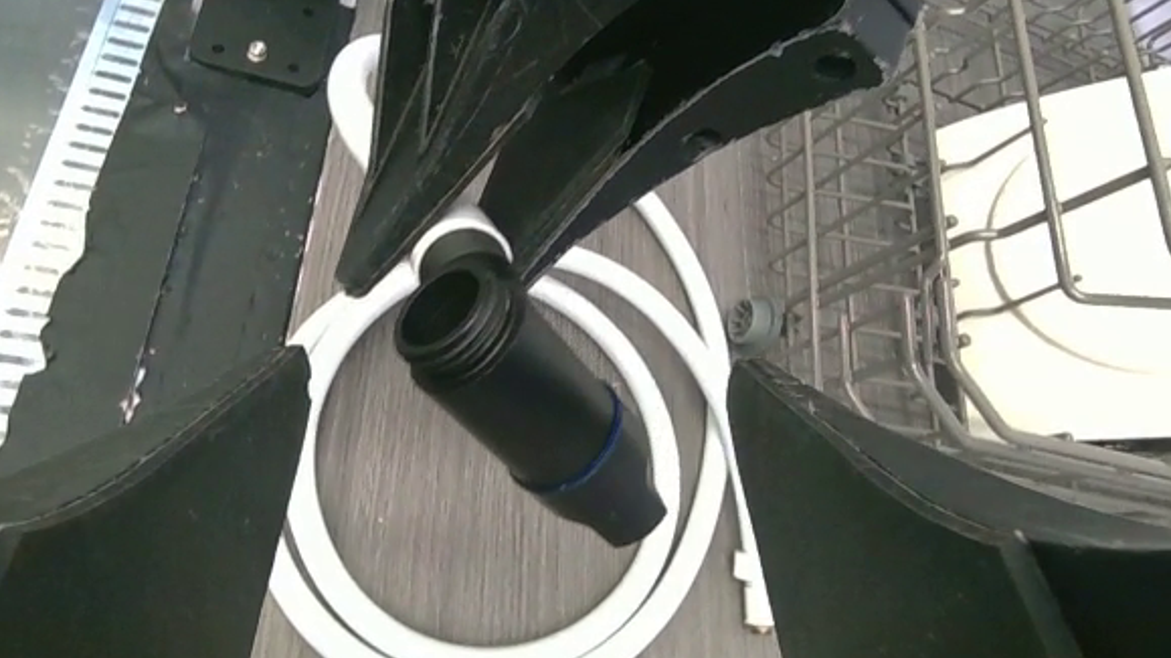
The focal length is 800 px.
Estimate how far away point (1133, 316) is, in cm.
41.1
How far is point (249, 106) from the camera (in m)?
0.421
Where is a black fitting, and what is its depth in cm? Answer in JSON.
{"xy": [482, 353], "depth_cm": 12.7}
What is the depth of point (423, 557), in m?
0.365
